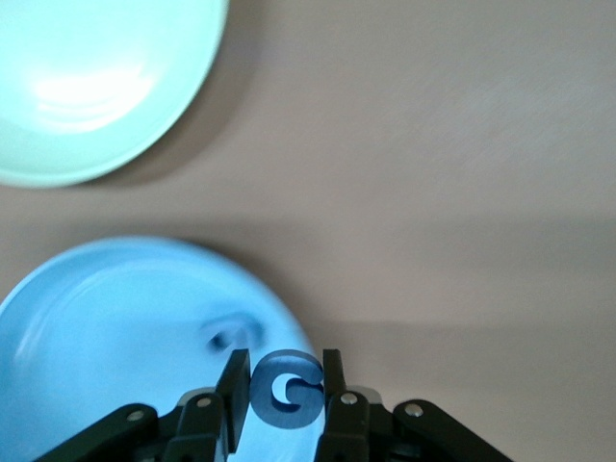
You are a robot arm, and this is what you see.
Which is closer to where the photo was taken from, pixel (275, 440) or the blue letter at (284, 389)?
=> The blue letter at (284, 389) sits closer.
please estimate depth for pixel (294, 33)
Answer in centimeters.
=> 20.1 centimeters from the camera.
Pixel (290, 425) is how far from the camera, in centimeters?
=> Roughly 14.5 centimeters.
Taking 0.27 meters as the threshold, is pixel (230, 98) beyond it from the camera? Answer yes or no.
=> no
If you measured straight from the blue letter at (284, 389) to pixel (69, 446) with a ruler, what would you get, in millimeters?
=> Somewhere around 78 millimeters.
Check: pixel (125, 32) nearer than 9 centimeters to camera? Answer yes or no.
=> no
